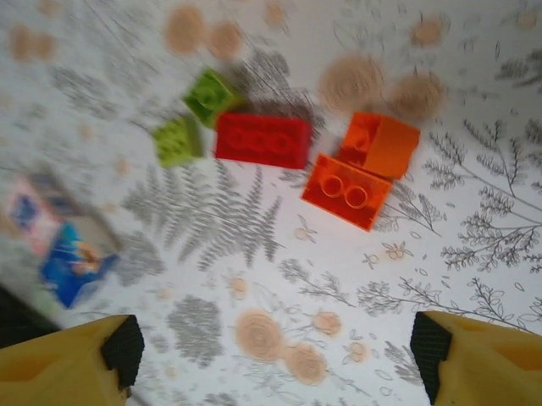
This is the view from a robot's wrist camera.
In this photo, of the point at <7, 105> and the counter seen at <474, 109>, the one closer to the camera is the counter seen at <474, 109>.
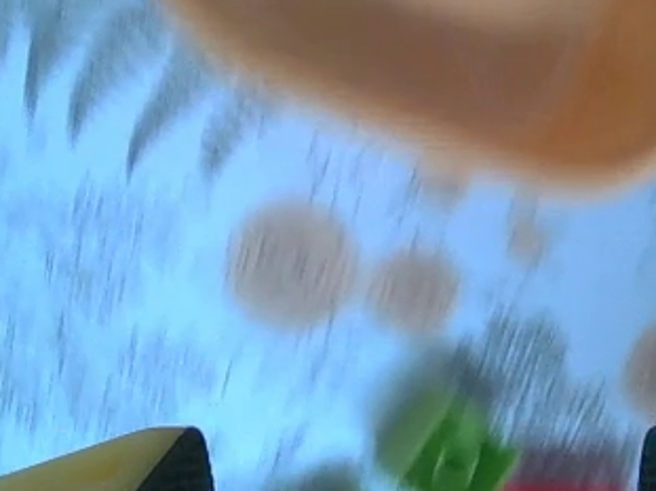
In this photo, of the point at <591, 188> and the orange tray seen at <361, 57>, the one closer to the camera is the point at <591, 188>.
